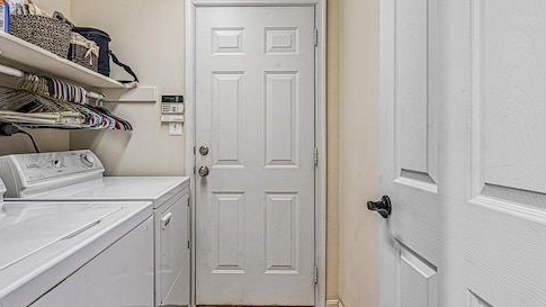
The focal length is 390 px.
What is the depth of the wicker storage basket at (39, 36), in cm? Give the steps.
Edges: (9, 15), (70, 43)
Actual span ≈ 29.7 cm
Apparent span = √((70 − 9)² + (43 − 15)²) = 67 px
Distance from the camera = focal length × actual span / apparent span = 390 × 29.7 / 67 = 172.9 cm
